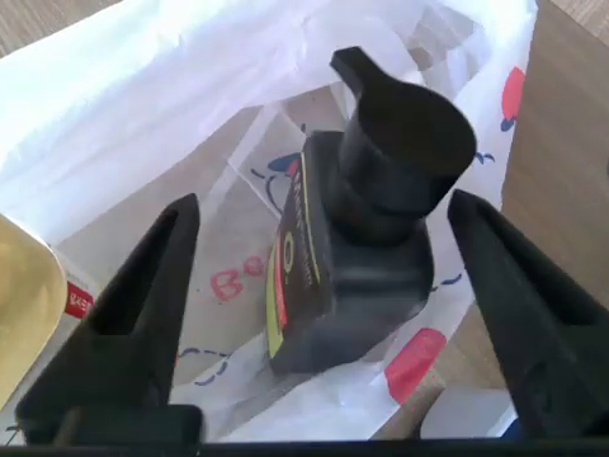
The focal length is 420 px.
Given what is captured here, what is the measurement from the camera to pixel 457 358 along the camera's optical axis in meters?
0.206

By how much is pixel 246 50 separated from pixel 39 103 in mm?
90

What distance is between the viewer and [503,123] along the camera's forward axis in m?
0.185

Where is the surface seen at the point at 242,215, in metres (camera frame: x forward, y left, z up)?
(0.220, 0.033, 0.007)

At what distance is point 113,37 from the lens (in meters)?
0.153

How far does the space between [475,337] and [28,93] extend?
22.4cm

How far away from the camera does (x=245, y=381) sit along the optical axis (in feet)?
0.635

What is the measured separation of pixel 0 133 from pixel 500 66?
0.207 meters

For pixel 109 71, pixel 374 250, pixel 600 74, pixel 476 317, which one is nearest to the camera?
pixel 374 250

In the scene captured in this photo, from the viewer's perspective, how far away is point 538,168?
0.264 m

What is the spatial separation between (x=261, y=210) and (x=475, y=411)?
13.6 cm

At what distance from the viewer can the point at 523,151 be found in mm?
268

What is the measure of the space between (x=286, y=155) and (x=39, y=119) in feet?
0.405

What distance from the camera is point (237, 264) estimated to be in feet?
0.692

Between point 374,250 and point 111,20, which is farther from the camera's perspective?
point 111,20

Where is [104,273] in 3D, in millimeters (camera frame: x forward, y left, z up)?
(196, 98, -22)

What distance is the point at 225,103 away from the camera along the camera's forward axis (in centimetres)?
20.2

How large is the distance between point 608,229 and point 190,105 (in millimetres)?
250

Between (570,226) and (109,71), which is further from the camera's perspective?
(570,226)

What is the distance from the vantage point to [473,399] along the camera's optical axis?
0.174 meters

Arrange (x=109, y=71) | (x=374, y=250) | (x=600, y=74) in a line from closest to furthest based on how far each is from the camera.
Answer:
1. (x=374, y=250)
2. (x=109, y=71)
3. (x=600, y=74)

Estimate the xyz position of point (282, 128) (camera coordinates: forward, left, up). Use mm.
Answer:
(235, 13, 57)

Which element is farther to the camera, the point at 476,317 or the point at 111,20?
the point at 476,317
